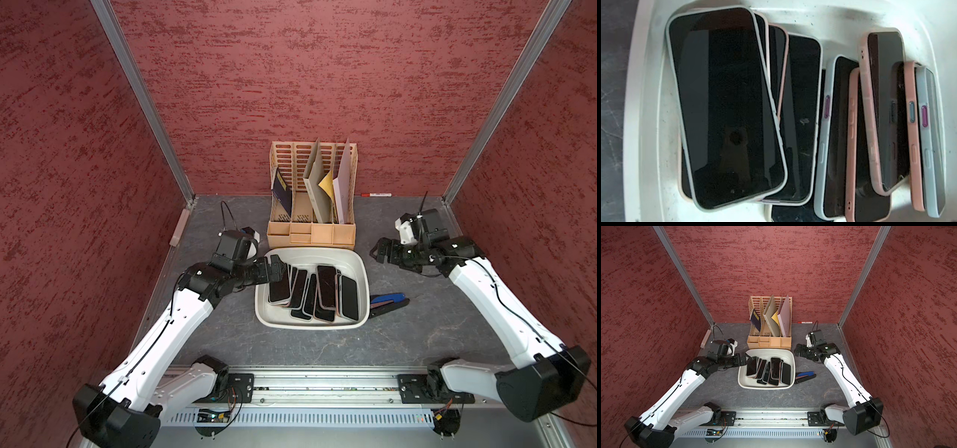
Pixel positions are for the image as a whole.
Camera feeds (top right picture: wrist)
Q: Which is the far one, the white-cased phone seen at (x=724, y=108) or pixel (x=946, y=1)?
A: That's pixel (x=946, y=1).
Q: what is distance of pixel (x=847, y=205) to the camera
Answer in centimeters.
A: The camera is 30.7 cm from pixel (x=847, y=205).
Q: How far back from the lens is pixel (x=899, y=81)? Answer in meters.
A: The depth is 0.330 m.
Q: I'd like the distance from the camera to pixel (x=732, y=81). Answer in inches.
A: I'd say 10.2 in.
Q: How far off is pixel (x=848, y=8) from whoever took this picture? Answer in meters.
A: 0.334 m.
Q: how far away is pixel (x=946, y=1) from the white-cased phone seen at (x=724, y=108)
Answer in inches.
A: About 10.5 in.
